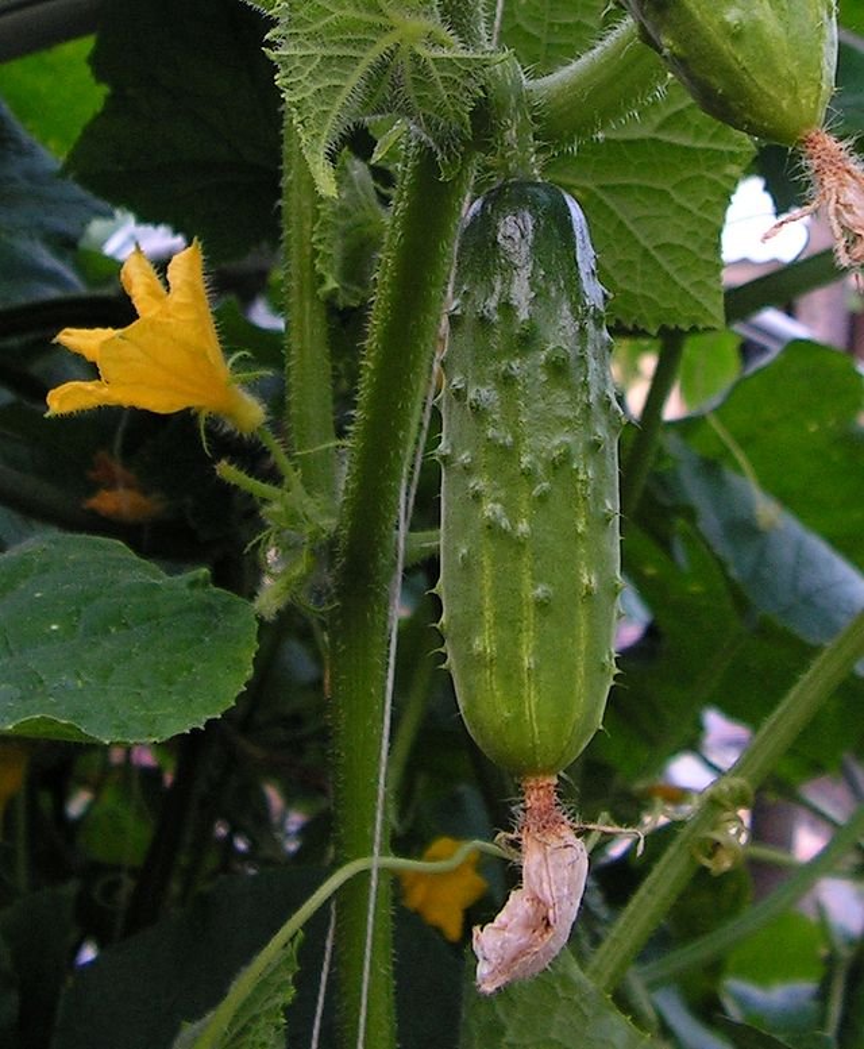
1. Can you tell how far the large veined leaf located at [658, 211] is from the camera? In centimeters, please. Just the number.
45.0
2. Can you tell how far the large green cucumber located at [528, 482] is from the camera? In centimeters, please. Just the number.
34.8
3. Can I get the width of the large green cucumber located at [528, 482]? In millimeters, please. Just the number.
29
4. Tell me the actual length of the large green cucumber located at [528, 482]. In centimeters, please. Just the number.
9.7
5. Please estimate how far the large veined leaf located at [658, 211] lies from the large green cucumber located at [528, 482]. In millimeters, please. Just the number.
122
